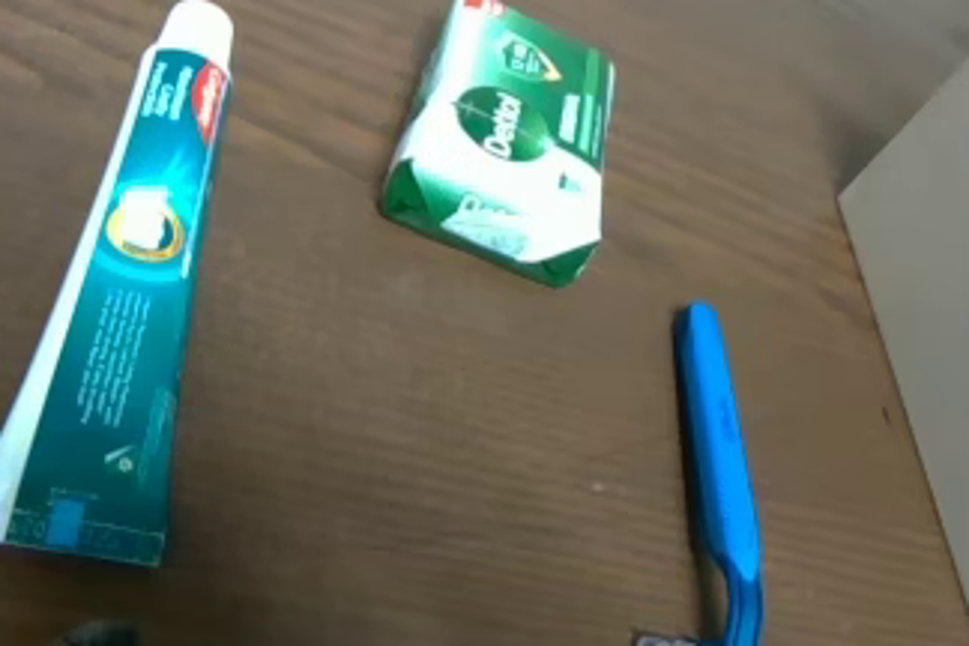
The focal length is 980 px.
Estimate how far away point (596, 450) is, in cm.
25.2
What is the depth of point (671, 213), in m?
0.325
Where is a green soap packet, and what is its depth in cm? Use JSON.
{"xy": [497, 168], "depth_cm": 25.5}
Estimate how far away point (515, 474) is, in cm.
23.6
